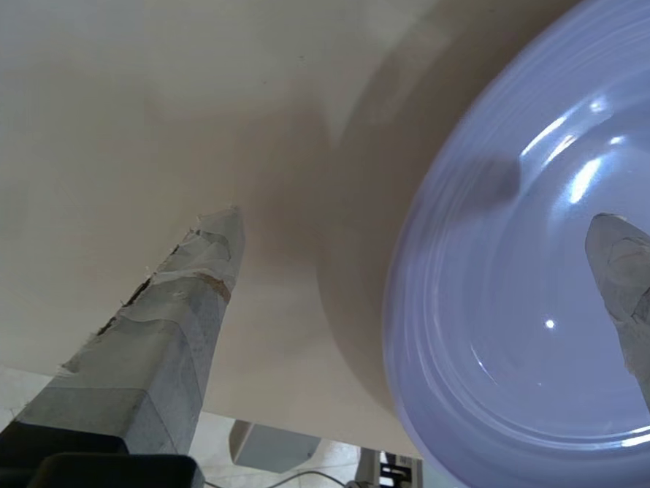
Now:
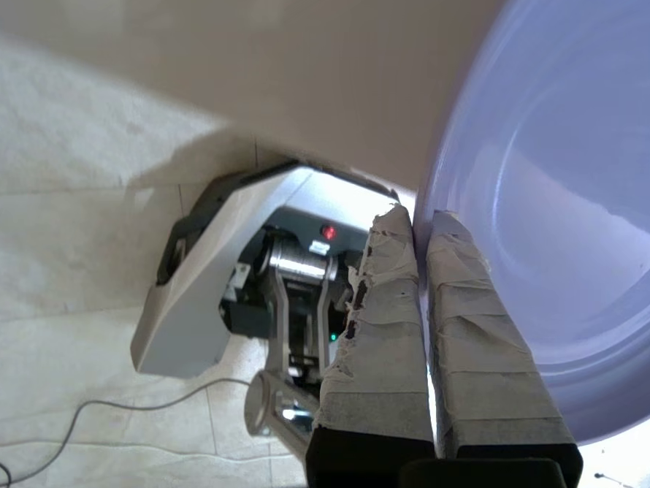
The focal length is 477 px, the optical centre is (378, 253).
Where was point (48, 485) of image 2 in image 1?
out of view
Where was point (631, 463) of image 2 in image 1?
out of view
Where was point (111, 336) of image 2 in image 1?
[214, 417]
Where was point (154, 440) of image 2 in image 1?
out of view
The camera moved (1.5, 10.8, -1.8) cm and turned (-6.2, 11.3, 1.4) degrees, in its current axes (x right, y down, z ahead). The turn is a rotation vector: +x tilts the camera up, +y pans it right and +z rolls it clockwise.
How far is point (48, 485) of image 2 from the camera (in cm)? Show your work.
In image 1: out of view, so can't triangulate
Depth by eye ≈ 145.2 cm
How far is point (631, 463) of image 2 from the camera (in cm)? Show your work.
In image 1: out of view, so can't triangulate
Depth by eye ≈ 264.3 cm
